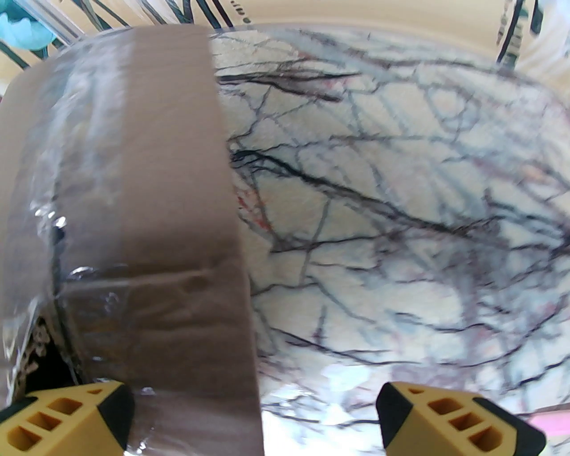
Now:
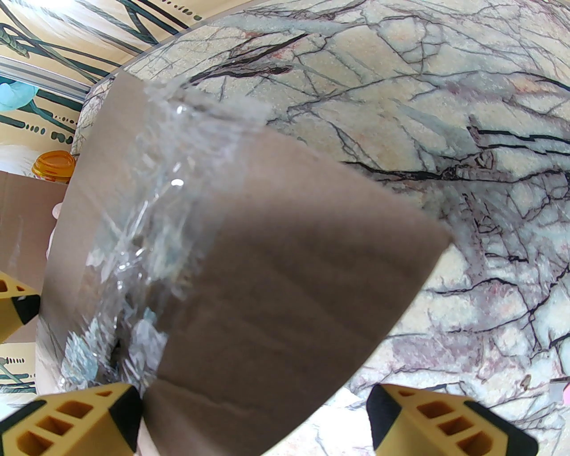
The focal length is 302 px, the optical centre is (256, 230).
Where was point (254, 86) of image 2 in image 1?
[300, 105]
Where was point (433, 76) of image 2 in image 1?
[464, 148]
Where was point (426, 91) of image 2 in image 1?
[456, 158]
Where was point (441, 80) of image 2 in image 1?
[470, 153]
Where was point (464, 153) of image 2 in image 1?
[476, 218]
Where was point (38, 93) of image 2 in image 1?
[53, 41]
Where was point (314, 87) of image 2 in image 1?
[359, 124]
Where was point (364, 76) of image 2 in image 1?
[407, 129]
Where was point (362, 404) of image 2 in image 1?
[353, 422]
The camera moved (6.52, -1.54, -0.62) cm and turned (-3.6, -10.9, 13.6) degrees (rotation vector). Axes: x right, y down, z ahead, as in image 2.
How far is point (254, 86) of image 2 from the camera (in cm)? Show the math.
In image 1: (300, 105)
Lens distortion: too large to triangulate
Depth by eye ≈ 27.3 cm
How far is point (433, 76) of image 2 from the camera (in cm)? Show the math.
In image 1: (464, 148)
Lens distortion: too large to triangulate
Depth by eye ≈ 17.8 cm
